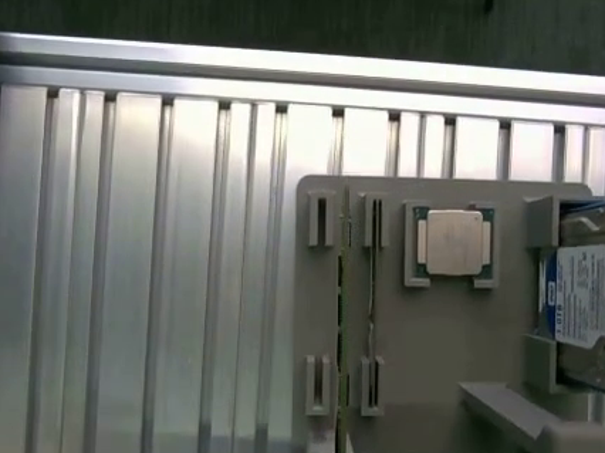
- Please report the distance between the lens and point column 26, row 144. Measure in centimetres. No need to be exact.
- Roughly 39 cm from the viewpoint.
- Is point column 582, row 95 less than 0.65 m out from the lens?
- yes
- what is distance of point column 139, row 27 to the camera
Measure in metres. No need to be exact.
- It's roughly 1.26 m from the lens.
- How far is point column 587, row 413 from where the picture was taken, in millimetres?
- It's roughly 381 mm from the lens.
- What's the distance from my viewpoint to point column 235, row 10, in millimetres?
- 1277 mm from the camera.
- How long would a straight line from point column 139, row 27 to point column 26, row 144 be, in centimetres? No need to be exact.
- Estimated: 96 cm.
